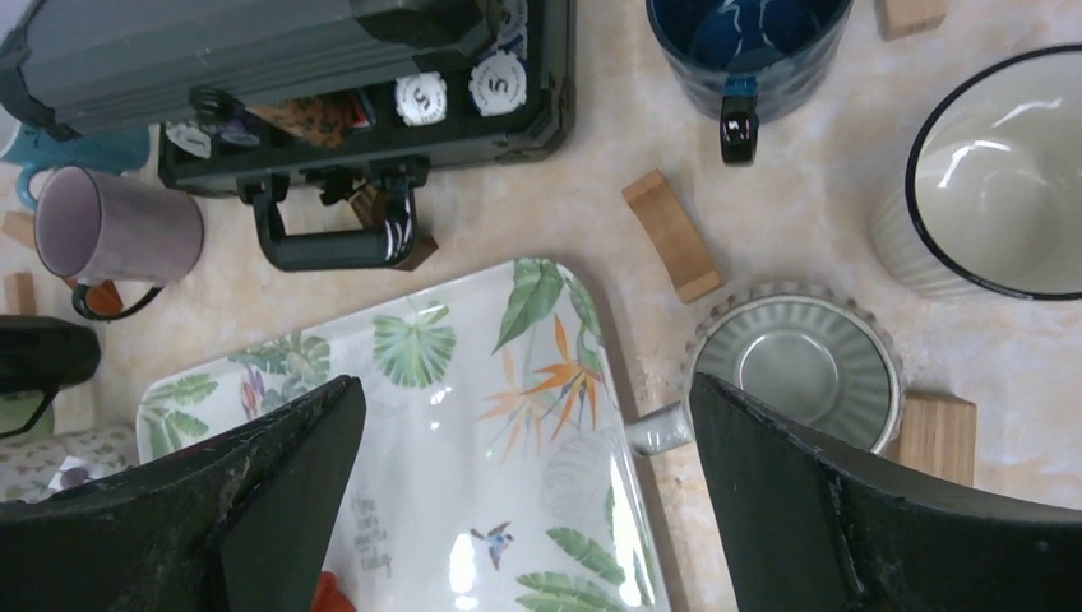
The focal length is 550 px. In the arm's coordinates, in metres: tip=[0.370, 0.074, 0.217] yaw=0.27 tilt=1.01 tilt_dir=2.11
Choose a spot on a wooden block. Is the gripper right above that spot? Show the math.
Wooden block: pixel (651, 200)
Where the gripper would land: (664, 370)
Gap right in the picture ~ -0.002 m
Gap up in the picture ~ 0.099 m
Picture right, in the arm's axes = (cos(yaw), sin(yaw)) = (cos(0.27), sin(0.27)) = (0.964, 0.267)
Picture up, in the arm's axes = (-sin(yaw), cos(yaw)) = (-0.267, 0.964)
Move = gap right * picture right + gap up * picture up = -0.002 * (0.964, 0.267) + 0.099 * (-0.267, 0.964) = (-0.028, 0.095) m
Goal = tip + move = (0.370, 0.074) + (-0.028, 0.095) = (0.342, 0.169) m
Distance to move = sqrt((-0.028)**2 + 0.095**2) = 0.099 m
Lined up (within 0.02 m)? 0.099 >= 0.02, so no
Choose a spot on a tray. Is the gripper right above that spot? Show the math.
Tray: pixel (494, 515)
Where the gripper would land: (664, 370)
Gap right in the picture ~ -0.114 m
Gap up in the picture ~ -0.097 m
Picture right, in the arm's axes = (cos(yaw), sin(yaw)) = (cos(0.27), sin(0.27)) = (0.964, 0.267)
Picture up, in the arm's axes = (-sin(yaw), cos(yaw)) = (-0.267, 0.964)
Move = gap right * picture right + gap up * picture up = -0.114 * (0.964, 0.267) + (-0.097) * (-0.267, 0.964) = (-0.084, -0.124) m
Goal = tip + move = (0.370, 0.074) + (-0.084, -0.124) = (0.286, -0.050) m
Distance to move = sqrt((-0.084)**2 + (-0.124)**2) = 0.150 m
Lined up (within 0.02 m)? 0.150 >= 0.02, so no
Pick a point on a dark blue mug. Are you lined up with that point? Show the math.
Dark blue mug: pixel (749, 47)
Where the gripper would land: (664, 370)
Gap right in the picture ~ 0.055 m
Gap up in the picture ~ 0.186 m
Picture right, in the arm's axes = (cos(yaw), sin(yaw)) = (cos(0.27), sin(0.27)) = (0.964, 0.267)
Picture up, in the arm's axes = (-sin(yaw), cos(yaw)) = (-0.267, 0.964)
Move = gap right * picture right + gap up * picture up = 0.055 * (0.964, 0.267) + 0.186 * (-0.267, 0.964) = (0.003, 0.194) m
Goal = tip + move = (0.370, 0.074) + (0.003, 0.194) = (0.373, 0.268) m
Distance to move = sqrt(0.003**2 + 0.194**2) = 0.194 m
Lined up (within 0.02 m)? 0.194 >= 0.02, so no
